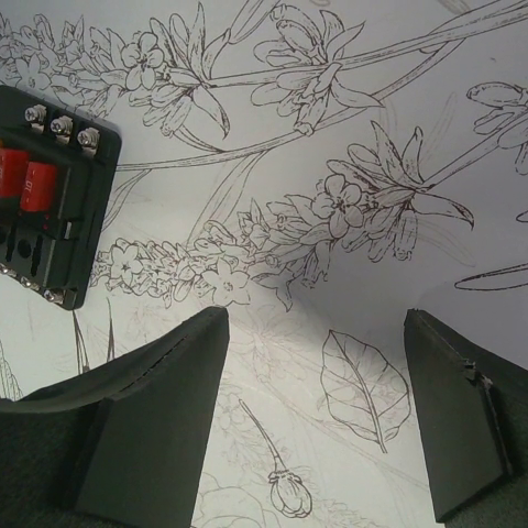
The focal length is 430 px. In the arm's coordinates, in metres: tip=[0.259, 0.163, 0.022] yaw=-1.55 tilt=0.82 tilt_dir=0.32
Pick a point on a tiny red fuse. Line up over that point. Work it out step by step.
Tiny red fuse: pixel (41, 178)
Going straight down, the gripper lands at: (321, 309)
Error right in the image ≈ -0.104 m
Error up in the image ≈ 0.050 m
Image right, in the arm's axes = (cos(yaw), sin(yaw)) = (cos(-1.55), sin(-1.55)) = (0.021, -1.000)
Image up, in the arm's axes = (-sin(yaw), cos(yaw)) = (1.000, 0.021)
Move = error right × image right + error up × image up = -0.104 × (0.021, -1.000) + 0.050 × (1.000, 0.021) = (0.048, 0.105) m
New position = tip + move = (0.259, 0.163) + (0.048, 0.105) = (0.307, 0.268) m
Length of the move = √(0.048² + 0.105²) = 0.115 m
Lined up before the move (within 0.02 m)? 0.115 ≥ 0.02, so no
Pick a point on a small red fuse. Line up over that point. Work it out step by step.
Small red fuse: pixel (12, 162)
Going straight down, the gripper lands at: (321, 309)
Error right in the image ≈ -0.118 m
Error up in the image ≈ 0.057 m
Image right, in the arm's axes = (cos(yaw), sin(yaw)) = (cos(-1.55), sin(-1.55)) = (0.021, -1.000)
Image up, in the arm's axes = (-sin(yaw), cos(yaw)) = (1.000, 0.021)
Move = error right × image right + error up × image up = -0.118 × (0.021, -1.000) + 0.057 × (1.000, 0.021) = (0.055, 0.119) m
New position = tip + move = (0.259, 0.163) + (0.055, 0.119) = (0.314, 0.282) m
Length of the move = √(0.055² + 0.119²) = 0.131 m
Lined up before the move (within 0.02 m)? 0.131 ≥ 0.02, so no
